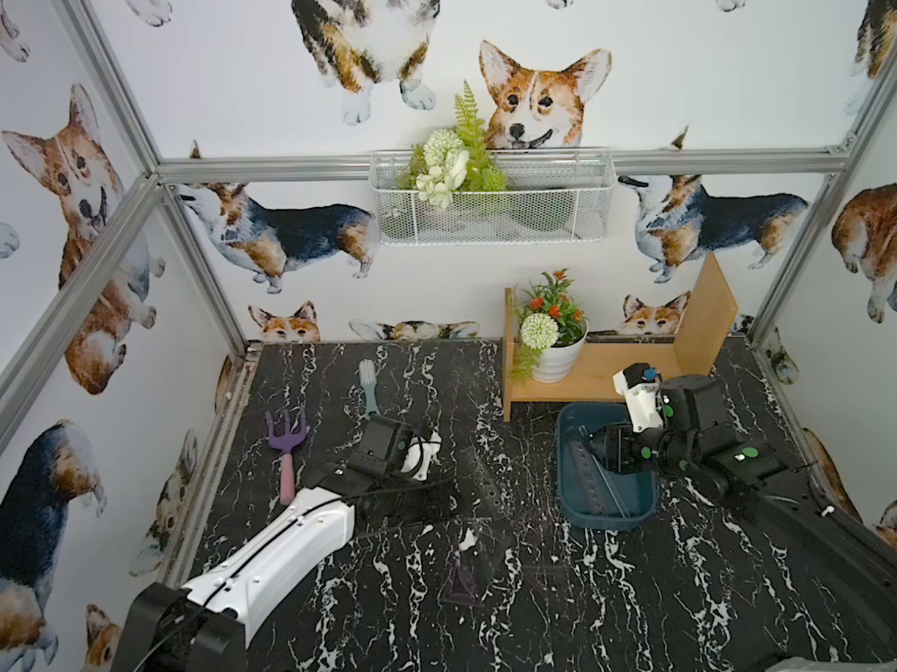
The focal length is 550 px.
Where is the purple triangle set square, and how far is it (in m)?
(460, 588), 0.885 m
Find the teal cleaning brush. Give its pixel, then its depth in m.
(367, 367), 1.190 m
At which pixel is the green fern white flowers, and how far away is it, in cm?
(446, 162), 81.4 cm
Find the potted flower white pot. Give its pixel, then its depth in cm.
(552, 331), 93.4 cm
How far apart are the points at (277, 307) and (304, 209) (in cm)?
26.4
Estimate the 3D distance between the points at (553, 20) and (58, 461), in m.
0.917
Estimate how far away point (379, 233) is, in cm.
94.0
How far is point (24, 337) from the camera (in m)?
0.669
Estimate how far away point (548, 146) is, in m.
0.943
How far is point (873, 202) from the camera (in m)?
0.929
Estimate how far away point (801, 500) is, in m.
0.533
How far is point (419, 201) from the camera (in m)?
0.865
